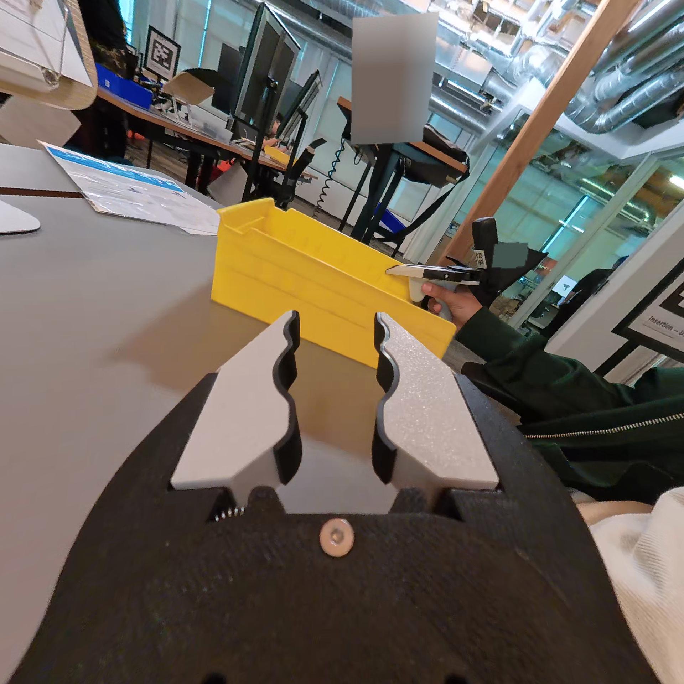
Q1. How much is the distance from the grey table at (92, 314) to the empty yellow plastic bin at (296, 281)? I need it in inches. Leave out the unit.
A1. 7

Q2. How much is the distance from the surface at (75, 336) to the surface at (2, 613)? I need it in inches. Leave out the unit.
A2. 7

Q3. How much is the distance from the surface at (660, 293) to the surface at (35, 51)? I need it in inches. Leave out the unit.
A3. 42

Q4. How much is the distance from the surface at (30, 463) to the surface at (359, 472)? I need it in inches. Leave out the unit.
A4. 8

Q5. Distance of the empty yellow plastic bin at (296, 281) from the lens? I need it in inches. Leave out the unit.
A5. 12

Q6. depth from camera for the grey table at (92, 314)
I need it in inches. Leave out the unit.
A6. 9

Q7. Of the two, the surface at (660, 293) and the surface at (35, 51), which is closest to the camera?
A7. surface at (35, 51)

Q8. Estimate depth: the surface at (75, 336). I need it in inches. Leave out the unit.
A8. 8

